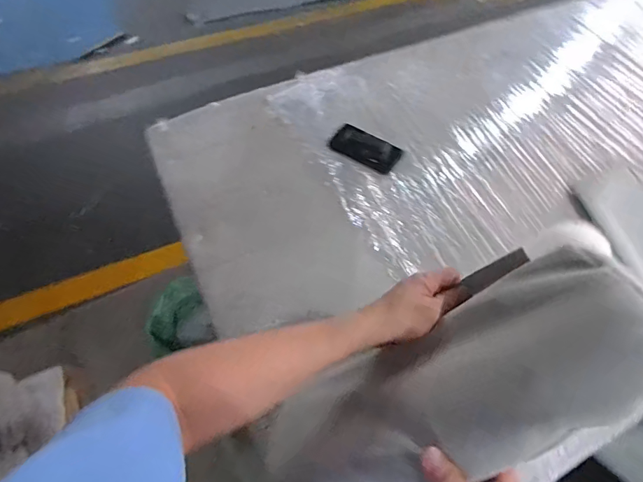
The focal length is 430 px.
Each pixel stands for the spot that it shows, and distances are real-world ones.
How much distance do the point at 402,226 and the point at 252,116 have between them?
1.534 feet

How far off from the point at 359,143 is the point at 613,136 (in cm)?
63.2

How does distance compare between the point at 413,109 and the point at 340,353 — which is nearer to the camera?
the point at 340,353

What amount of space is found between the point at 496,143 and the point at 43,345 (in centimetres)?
167.9

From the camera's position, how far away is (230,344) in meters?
0.412

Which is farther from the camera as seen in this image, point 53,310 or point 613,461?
point 53,310

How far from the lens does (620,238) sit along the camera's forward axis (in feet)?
2.887

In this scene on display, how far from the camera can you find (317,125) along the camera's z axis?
1.022m

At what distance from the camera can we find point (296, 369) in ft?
1.441

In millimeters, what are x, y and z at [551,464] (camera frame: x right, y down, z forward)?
(358, 346, 647)

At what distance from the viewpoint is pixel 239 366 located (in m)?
0.408

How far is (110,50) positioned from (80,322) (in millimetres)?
1501

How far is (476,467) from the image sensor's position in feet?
1.271

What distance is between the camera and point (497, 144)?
1.001 meters

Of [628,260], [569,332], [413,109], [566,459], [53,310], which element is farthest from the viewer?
[53,310]

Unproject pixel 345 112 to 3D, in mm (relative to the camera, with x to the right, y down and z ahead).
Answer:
(62, -316, 1043)

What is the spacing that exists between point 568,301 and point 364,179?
0.596 m

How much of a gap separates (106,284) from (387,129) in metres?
1.299

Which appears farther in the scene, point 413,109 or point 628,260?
point 413,109

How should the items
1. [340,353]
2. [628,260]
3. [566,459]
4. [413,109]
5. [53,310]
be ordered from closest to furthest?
[340,353]
[566,459]
[628,260]
[413,109]
[53,310]

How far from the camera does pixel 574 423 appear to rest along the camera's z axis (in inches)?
14.09

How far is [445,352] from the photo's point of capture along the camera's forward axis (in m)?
0.449

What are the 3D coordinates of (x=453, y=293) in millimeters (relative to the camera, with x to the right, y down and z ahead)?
(159, 63, 507)
